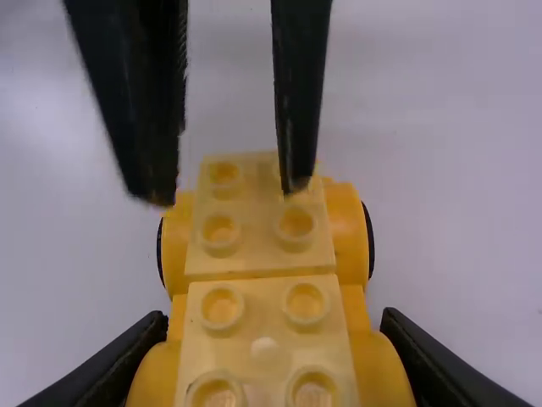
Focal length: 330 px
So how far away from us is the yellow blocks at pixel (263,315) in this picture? 6.5 cm.
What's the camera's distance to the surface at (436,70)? 18.8 cm.
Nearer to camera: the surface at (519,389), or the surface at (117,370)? The surface at (117,370).
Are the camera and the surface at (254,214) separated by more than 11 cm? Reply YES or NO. NO.
